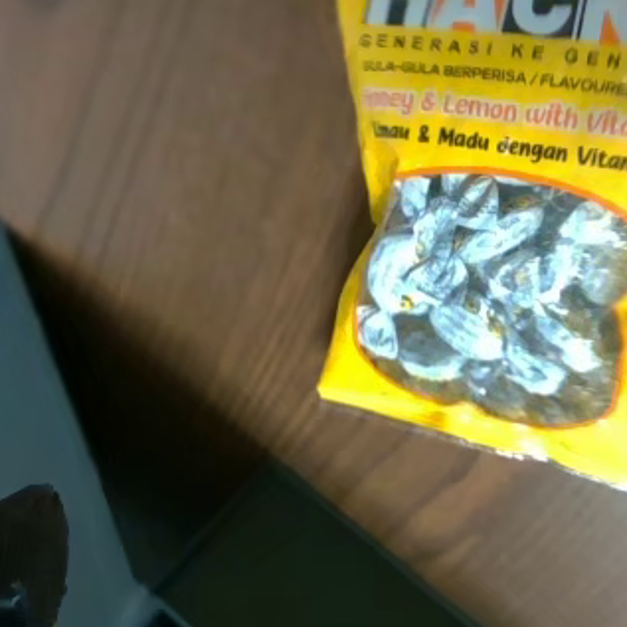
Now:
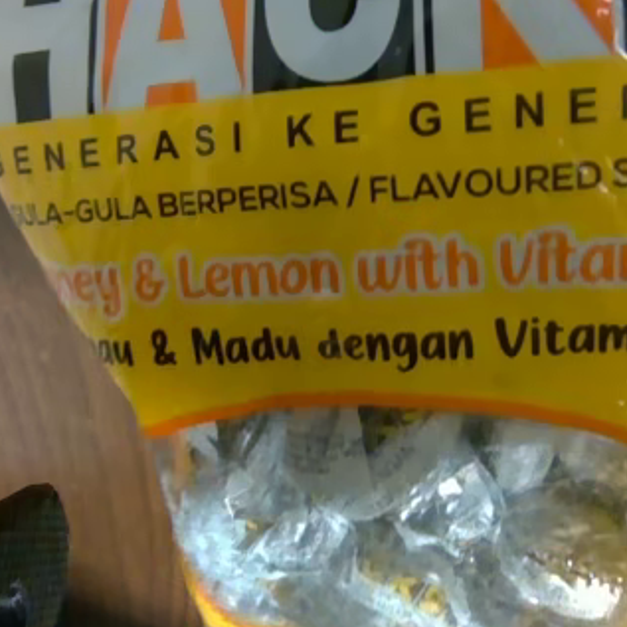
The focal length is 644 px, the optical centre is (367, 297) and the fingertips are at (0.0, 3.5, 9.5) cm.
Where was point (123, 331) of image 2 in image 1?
[407, 122]
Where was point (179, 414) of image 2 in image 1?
[421, 167]
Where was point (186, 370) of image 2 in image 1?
[432, 146]
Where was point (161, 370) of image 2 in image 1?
[419, 145]
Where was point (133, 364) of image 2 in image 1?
[407, 139]
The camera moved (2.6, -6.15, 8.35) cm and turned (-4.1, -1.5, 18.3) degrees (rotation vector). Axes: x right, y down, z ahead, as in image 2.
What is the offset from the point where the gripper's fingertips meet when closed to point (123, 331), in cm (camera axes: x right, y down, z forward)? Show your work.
Match in image 1: (407, 122)
Lens distortion: small
Without the rotation = (407, 122) rotated by (4.1, 1.5, -18.3) degrees = (359, 65)
Disparity in y = 65 - 331 = -266 px
Pixels from centre = 65 - 297 = -232 px
Depth = (focal length * move down - pixels from centre * move ahead) / disparity = (644 * (-6.15) - (-232) * 8.35) / (-266) = (-3960.6 - (-1937.2)) / (-266) = -2023.4 / (-266) = 7.6 cm
Right of the camera = (x - centre x) * depth / focal length = (123 - 367) * 7.6 / 644 = -2.9 cm
Down from the camera = (y - centre y) * depth / focal length = (331 - 297) * 7.6 / 644 = 0.4 cm
From the fingertips = (right, down, depth) - fingertips = (-2.9, 0.4, 7.6) - (0.0, 3.5, 9.5) = (-2.9, -3.1, -1.9) cm
Between the fingers? no
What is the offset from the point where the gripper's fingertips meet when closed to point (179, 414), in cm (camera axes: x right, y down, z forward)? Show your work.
Match in image 1: (421, 167)
Lens distortion: small
Without the rotation = (421, 167) rotated by (4.1, 1.5, -18.3) degrees = (387, 105)
Disparity in y = 105 - 414 = -309 px
Pixels from centre = 105 - 297 = -192 px
Depth = (focal length * move down - pixels from centre * move ahead) / disparity = (644 * (-6.15) - (-192) * 8.35) / (-309) = (-3960.6 - (-1603.2)) / (-309) = -2357.4 / (-309) = 7.6 cm
Right of the camera = (x - centre x) * depth / focal length = (179 - 367) * 7.6 / 644 = -2.2 cm
Down from the camera = (y - centre y) * depth / focal length = (414 - 297) * 7.6 / 644 = 1.4 cm
From the fingertips = (right, down, depth) - fingertips = (-2.2, 1.4, 7.6) - (0.0, 3.5, 9.5) = (-2.2, -2.1, -1.9) cm
Between the fingers? no
